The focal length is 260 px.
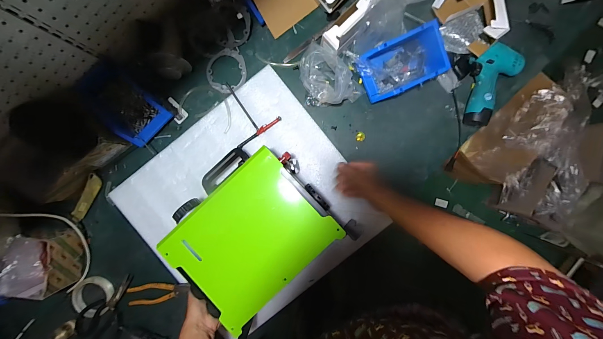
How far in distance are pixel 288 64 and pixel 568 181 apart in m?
1.16

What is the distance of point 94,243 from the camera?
0.64 m

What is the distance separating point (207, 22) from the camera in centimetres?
63.2

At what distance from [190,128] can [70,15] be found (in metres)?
0.30

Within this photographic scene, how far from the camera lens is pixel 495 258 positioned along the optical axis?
1.147ft

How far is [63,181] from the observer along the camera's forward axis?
1.862ft

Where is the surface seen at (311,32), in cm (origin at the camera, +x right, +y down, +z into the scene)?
(2.7, -35.0, 66.9)

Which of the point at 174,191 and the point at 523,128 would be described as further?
the point at 523,128

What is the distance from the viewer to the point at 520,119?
3.603ft

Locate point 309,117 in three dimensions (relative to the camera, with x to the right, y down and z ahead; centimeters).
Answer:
(2.0, -13.1, 66.2)

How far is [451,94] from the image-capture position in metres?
0.67

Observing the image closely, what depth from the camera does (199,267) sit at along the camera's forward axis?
0.51 metres

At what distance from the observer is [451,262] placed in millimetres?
407

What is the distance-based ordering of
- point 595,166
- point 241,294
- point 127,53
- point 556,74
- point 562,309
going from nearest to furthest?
1. point 562,309
2. point 241,294
3. point 127,53
4. point 595,166
5. point 556,74

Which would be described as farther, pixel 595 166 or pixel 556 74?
pixel 556 74

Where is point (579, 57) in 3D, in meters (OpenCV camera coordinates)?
(1.441, -0.580, 1.355)

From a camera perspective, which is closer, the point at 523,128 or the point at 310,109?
the point at 310,109

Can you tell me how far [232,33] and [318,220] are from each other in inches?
19.90

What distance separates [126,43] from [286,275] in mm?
633

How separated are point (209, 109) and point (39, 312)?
2.103ft

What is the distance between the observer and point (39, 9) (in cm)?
45.1

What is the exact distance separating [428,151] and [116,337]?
0.91m

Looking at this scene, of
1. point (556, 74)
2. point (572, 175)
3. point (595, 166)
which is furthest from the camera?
point (556, 74)
